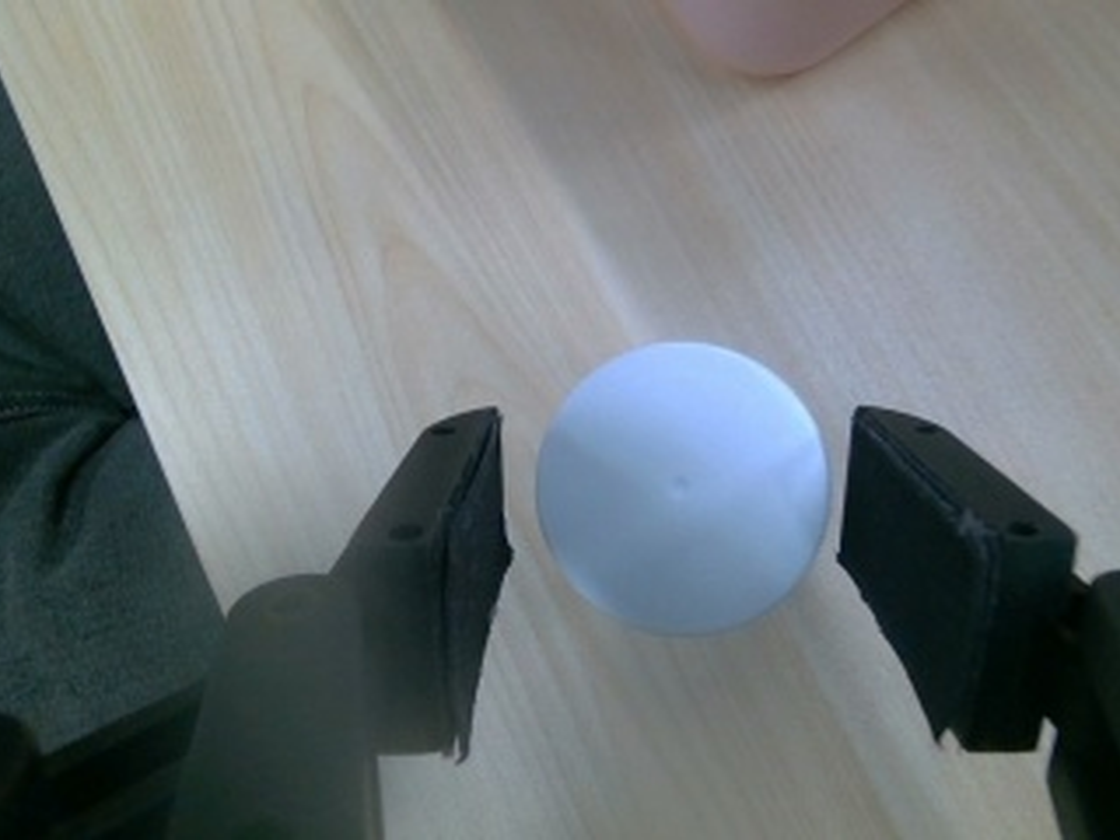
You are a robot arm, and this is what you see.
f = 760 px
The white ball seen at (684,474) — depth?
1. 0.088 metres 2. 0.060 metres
1
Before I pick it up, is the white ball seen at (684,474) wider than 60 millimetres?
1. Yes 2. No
2
